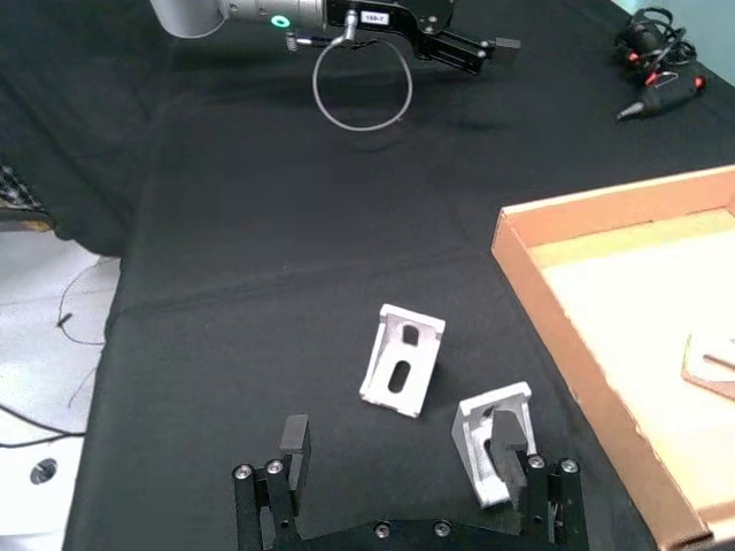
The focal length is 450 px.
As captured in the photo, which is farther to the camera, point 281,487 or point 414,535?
point 281,487

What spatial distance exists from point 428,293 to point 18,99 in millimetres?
988

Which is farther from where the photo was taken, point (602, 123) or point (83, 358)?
point (83, 358)

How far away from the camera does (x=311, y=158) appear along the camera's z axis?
0.401m

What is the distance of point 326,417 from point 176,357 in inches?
4.04

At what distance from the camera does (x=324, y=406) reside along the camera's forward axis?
0.256 m

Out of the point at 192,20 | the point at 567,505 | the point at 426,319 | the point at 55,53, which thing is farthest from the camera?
the point at 55,53

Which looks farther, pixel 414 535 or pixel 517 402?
pixel 517 402

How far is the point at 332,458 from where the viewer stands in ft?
0.782

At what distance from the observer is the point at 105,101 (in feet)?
2.948

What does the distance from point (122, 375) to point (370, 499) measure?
165mm

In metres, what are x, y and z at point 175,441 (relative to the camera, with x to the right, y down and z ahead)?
(-0.105, 0.090, 0.246)

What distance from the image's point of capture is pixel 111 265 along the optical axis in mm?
1229

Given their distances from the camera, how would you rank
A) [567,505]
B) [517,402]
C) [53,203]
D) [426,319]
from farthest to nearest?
[53,203]
[426,319]
[517,402]
[567,505]

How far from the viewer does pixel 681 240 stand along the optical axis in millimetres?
329

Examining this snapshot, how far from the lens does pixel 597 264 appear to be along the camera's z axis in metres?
0.316

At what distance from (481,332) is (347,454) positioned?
111mm

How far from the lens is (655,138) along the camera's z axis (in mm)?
413

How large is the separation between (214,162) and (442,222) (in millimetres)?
210

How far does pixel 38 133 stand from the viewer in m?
0.929

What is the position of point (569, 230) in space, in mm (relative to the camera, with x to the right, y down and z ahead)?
(145, -33, 323)

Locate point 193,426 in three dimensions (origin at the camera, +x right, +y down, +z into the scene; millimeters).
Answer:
(-96, 84, 251)

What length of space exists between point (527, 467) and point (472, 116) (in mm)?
375
